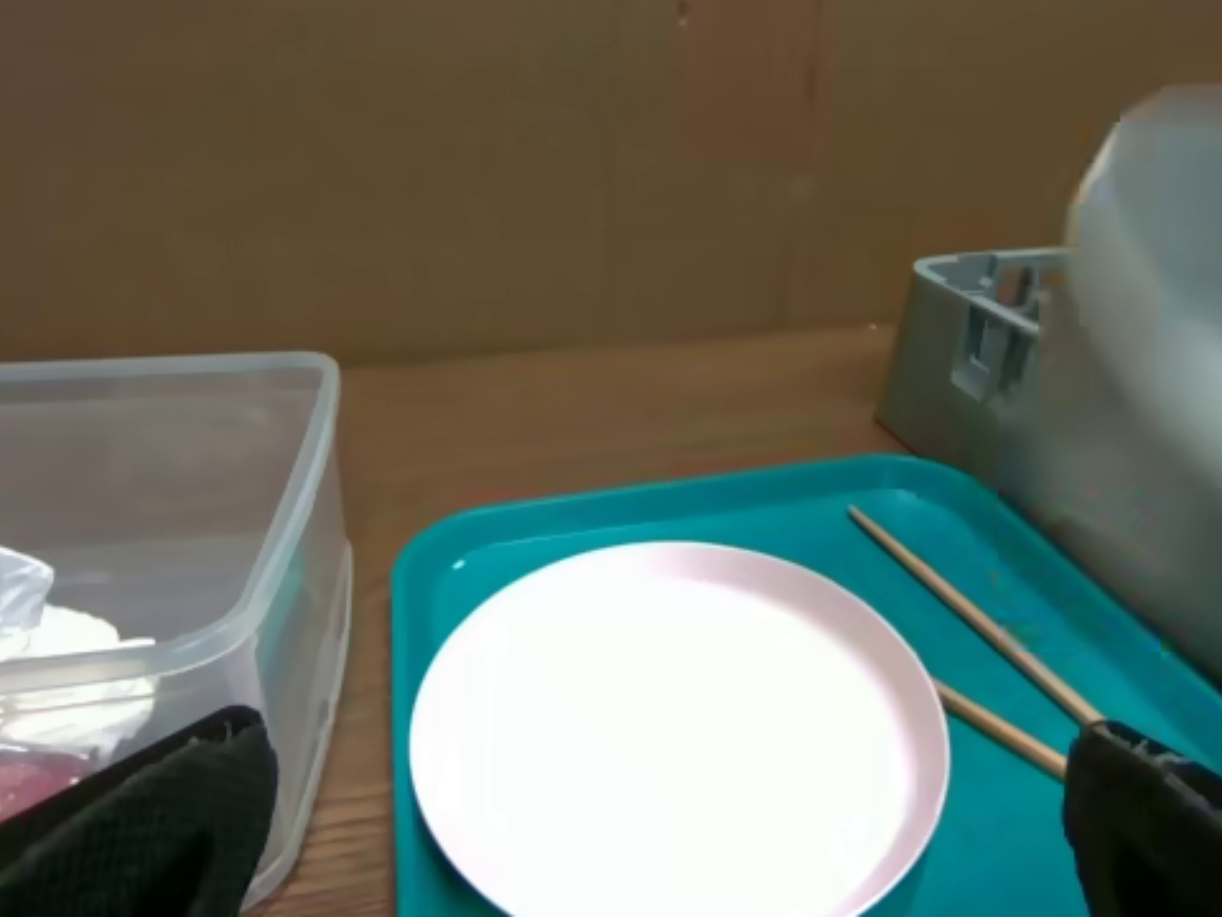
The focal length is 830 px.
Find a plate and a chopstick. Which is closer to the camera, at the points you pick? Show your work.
Plate: pixel (681, 739), depth: about 30.1 cm
Chopstick: pixel (991, 632), depth: about 35.6 cm
Depths: 30.1 < 35.6
Closer: plate
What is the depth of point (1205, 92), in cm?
66.9
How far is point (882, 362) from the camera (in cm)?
62.5
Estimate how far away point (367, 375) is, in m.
0.58
